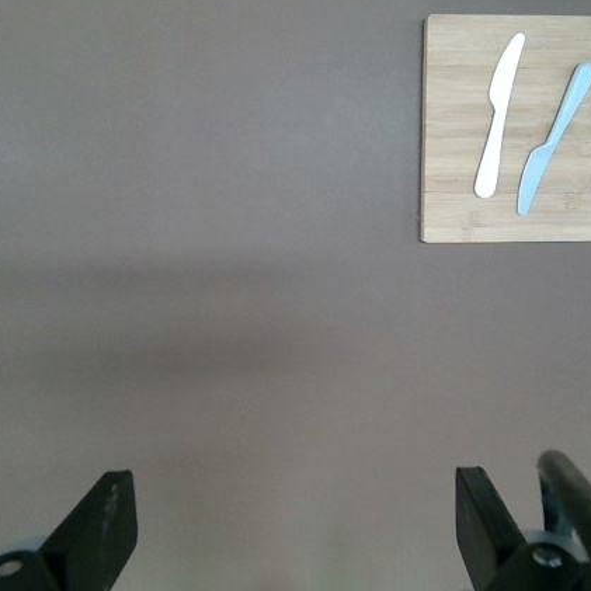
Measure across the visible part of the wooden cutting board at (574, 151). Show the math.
Actual size ≈ 23.3 cm
Edges: (573, 239), (576, 17)
Size in pixels = √((576 − 573)² + (239 − 17)²) = 222 px
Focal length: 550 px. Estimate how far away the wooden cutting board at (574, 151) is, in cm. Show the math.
Depth = focal length × actual size ÷ size in pixels = 550 × 23.3 ÷ 222 = 57.7 cm
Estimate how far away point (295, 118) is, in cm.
57.9
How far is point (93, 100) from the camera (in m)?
0.566
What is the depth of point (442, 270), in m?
0.615
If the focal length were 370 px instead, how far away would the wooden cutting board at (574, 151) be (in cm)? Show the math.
Depth = focal length × actual size ÷ size in pixels = 370 × 23.3 ÷ 222 = 38.8 cm
